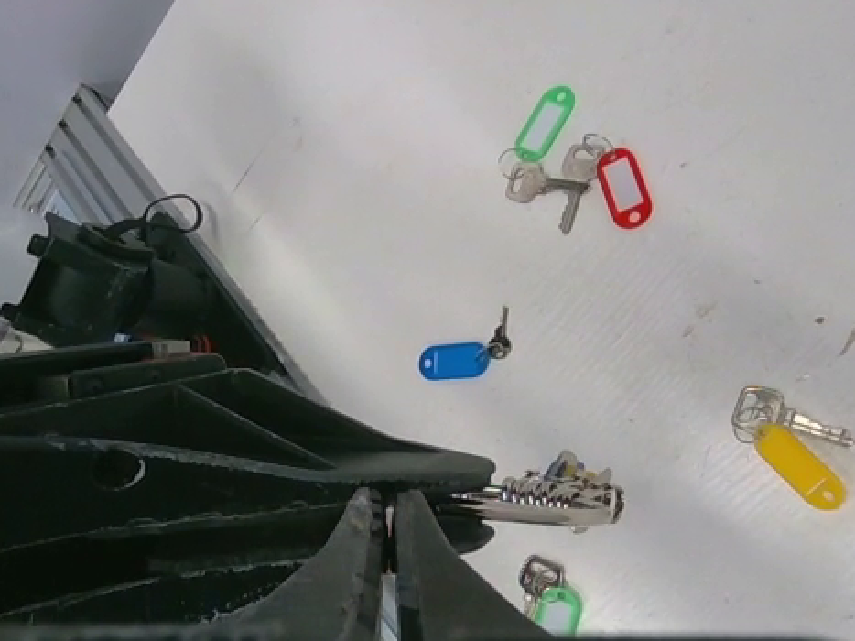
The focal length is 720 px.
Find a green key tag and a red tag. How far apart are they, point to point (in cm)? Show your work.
Green key tag: at (555, 103), depth ≈ 42.7 cm
Red tag: at (628, 202), depth ≈ 39.6 cm
Gap in the image plane ≈ 7.7 cm
Depth gap = 42.7 - 39.6 = 3.1 cm
Total distance = √(gap in the image plane² + depth gap²) = √(7.7² + 3.1²) = 8.3 cm
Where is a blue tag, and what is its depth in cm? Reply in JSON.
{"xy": [451, 359], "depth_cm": 44.4}
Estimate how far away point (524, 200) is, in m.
0.431
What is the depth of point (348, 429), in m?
0.180
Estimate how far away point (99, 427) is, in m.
0.155
